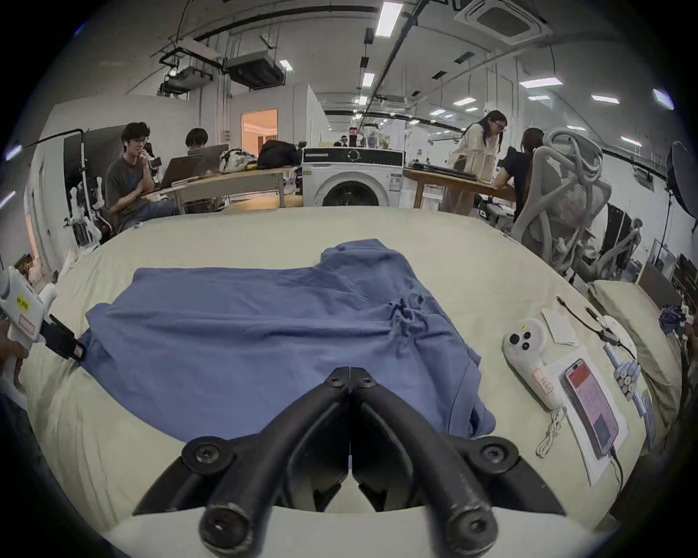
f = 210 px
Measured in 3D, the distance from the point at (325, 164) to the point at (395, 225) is 67.2 centimetres.
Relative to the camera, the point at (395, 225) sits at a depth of 65.2 centimetres.
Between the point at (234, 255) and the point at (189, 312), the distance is 20.1 centimetres.
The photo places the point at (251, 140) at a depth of 463.1 centimetres.
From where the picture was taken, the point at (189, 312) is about 25.6 centimetres away.
